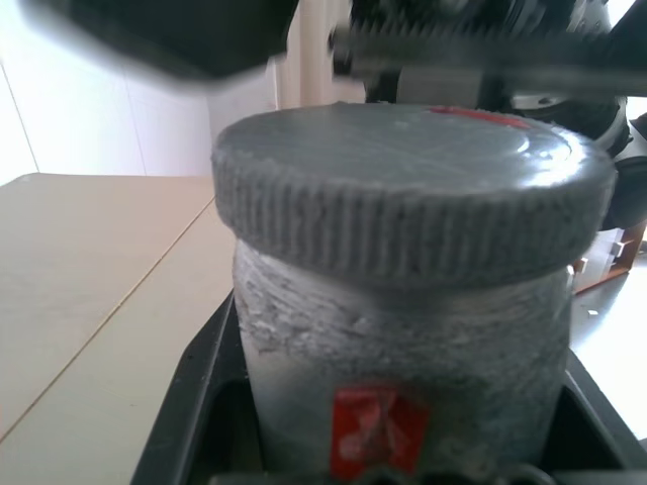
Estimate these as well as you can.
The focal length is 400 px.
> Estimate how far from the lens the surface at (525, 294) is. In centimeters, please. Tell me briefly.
It's about 5.6 cm away.
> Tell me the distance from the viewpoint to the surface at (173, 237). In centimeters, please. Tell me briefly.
It's roughly 49.9 cm from the lens.
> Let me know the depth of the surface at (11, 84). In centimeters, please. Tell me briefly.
The surface at (11, 84) sits about 71.3 cm away.
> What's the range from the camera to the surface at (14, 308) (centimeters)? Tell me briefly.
Estimated at 36.9 cm.
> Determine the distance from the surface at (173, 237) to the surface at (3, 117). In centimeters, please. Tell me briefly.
Approximately 48.7 cm.
